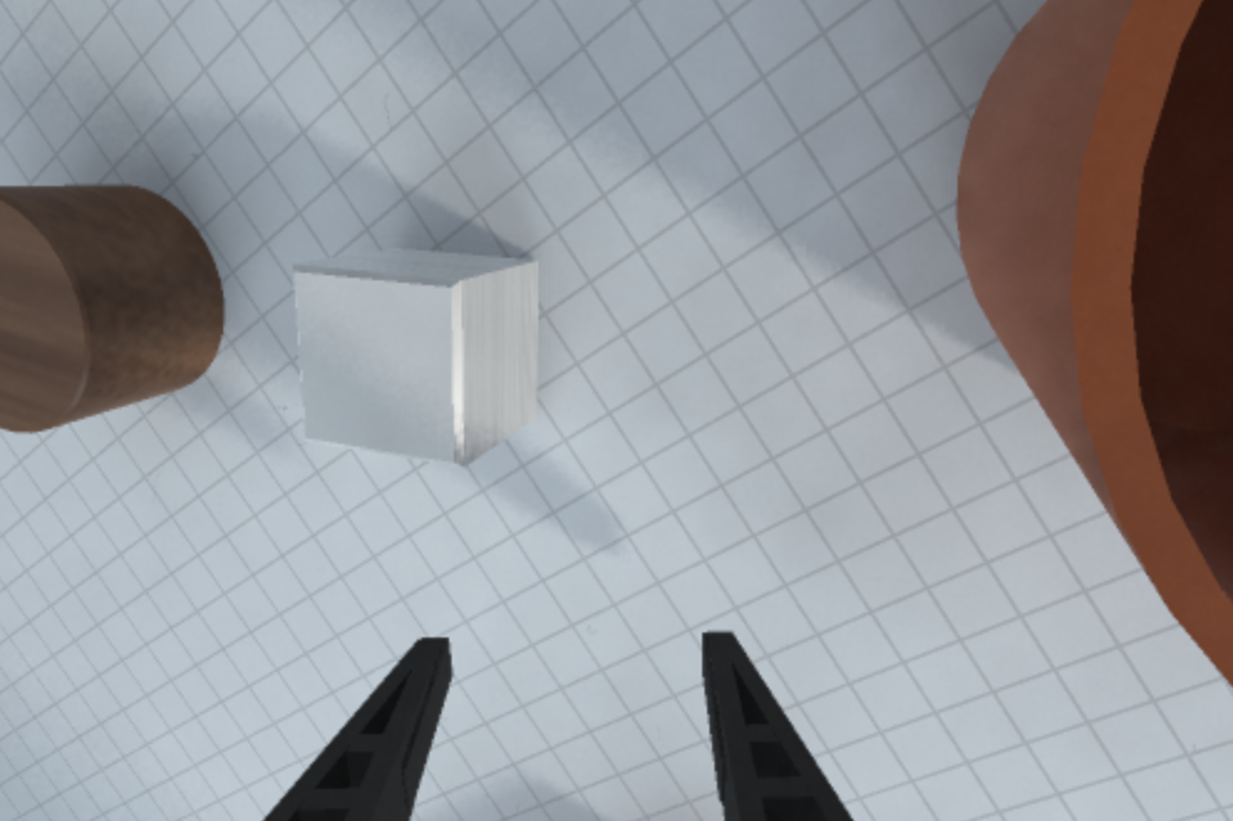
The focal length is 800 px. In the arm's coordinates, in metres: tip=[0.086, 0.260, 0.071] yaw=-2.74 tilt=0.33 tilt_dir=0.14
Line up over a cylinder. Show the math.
Cylinder: at (58, 301)
Going straight down, the gripper lands at: (618, 590)
Gap right in the image ≈ -0.095 m
Gap up in the image ≈ 0.060 m
Image right, in the arm's axes = (cos(yaw), sin(yaw)) = (cos(-2.74), sin(-2.74)) = (-0.920, -0.391)
Image up, in the arm's axes = (-sin(yaw), cos(yaw)) = (0.391, -0.920)
Move = gap right × image right + gap up × image up = -0.095 × (-0.920, -0.391) + 0.060 × (0.391, -0.920) = (0.111, -0.018) m
Goal = tip + move = (0.086, 0.260) + (0.111, -0.018) = (0.197, 0.242) m
Length of the move = √(0.111² + (-0.018)²) = 0.112 m
Already lined up (within 0.02 m)? 0.112 ≥ 0.02, so no
